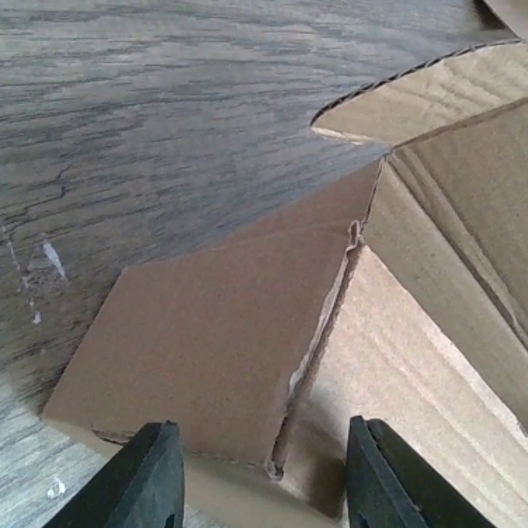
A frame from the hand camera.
distance, fingertips to the box at (490, 291) (cm) = 8
